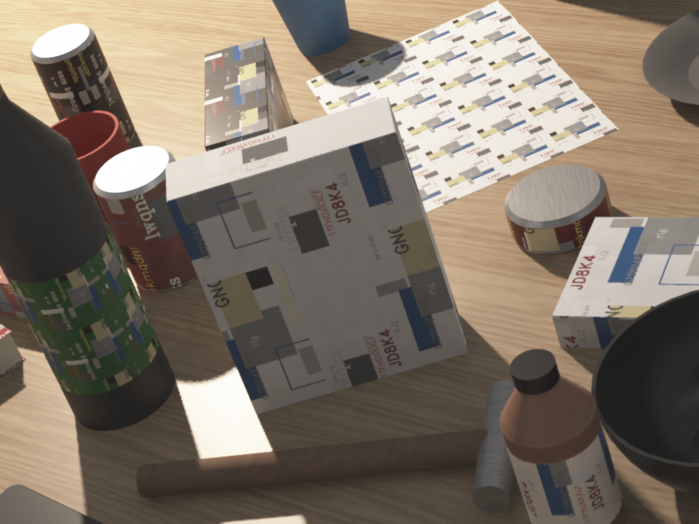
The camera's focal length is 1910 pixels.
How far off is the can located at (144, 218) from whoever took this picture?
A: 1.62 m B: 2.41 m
A
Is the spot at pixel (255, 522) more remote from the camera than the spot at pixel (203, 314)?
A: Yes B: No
B
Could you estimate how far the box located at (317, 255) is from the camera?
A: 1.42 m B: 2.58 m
A
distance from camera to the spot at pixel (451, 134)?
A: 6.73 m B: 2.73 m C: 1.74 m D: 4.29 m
C
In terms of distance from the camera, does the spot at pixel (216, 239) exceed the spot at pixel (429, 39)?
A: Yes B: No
B
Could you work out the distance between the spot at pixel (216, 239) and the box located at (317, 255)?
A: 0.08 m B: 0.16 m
A
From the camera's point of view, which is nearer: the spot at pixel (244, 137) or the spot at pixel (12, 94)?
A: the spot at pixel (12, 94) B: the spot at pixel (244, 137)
B
